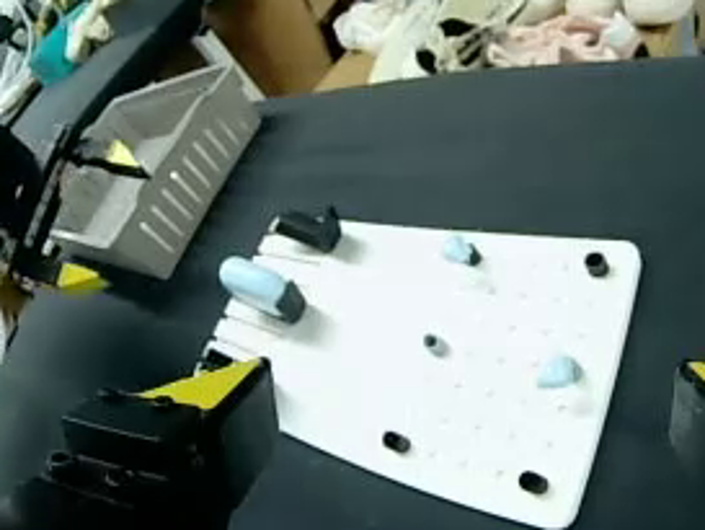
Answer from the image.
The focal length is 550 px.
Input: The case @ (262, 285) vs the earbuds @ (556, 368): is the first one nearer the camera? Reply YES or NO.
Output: NO
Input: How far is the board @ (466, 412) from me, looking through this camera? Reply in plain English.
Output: The z-distance from the camera to the board @ (466, 412) is 27.8cm.
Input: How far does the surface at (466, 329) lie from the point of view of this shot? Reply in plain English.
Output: The camera sees the surface at (466, 329) at a depth of 30.5cm.
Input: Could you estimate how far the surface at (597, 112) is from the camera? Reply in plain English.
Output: The surface at (597, 112) appears at a camera distance of 34.1cm.
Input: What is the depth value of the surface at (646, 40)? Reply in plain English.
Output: From the viewpoint of this photo, the surface at (646, 40) is 66.1cm away.
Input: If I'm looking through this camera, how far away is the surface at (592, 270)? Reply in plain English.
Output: Relative to the camera, the surface at (592, 270) sits at a depth of 26.9cm.
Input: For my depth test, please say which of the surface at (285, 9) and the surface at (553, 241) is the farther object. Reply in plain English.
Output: As for the surface at (285, 9) and the surface at (553, 241), the farther away is the surface at (285, 9).
